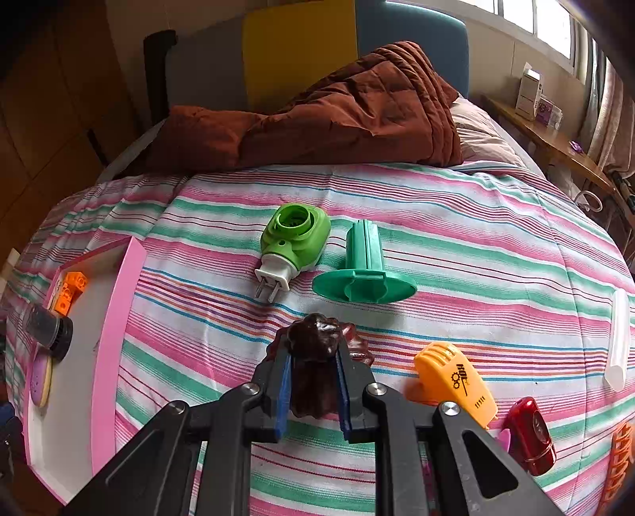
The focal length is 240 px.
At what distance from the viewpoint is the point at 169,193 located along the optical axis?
308mm

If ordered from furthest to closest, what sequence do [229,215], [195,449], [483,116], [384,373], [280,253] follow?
[483,116]
[229,215]
[280,253]
[384,373]
[195,449]

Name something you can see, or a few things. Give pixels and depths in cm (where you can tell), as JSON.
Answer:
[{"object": "orange brick", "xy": [70, 291]}, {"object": "teal spool", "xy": [363, 270], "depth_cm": 16.0}, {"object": "white tube", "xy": [619, 341]}, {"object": "green plug-in", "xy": [294, 242], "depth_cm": 18.4}, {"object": "orange clip", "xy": [457, 381], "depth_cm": 11.8}, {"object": "brown quilt", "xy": [337, 115], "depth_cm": 25.8}]

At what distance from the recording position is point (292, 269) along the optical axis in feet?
0.602

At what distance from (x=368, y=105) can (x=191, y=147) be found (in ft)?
0.839

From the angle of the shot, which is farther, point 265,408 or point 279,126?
point 279,126

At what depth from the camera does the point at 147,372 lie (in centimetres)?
15.6

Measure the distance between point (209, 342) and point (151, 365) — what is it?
0.059 meters

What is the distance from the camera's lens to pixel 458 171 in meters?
0.298

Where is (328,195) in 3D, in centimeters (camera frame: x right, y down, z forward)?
(1.8, -9.0, 25.7)

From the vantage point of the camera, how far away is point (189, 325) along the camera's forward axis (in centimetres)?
18.1

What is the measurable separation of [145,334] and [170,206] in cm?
17.5

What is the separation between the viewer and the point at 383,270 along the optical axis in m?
0.161

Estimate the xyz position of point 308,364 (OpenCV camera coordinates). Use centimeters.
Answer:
(-0.2, 4.3, 11.4)

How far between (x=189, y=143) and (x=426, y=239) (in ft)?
1.051

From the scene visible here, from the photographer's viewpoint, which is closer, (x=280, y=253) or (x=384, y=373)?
(x=384, y=373)

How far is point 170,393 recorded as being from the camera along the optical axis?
0.482ft

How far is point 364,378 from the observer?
0.286ft
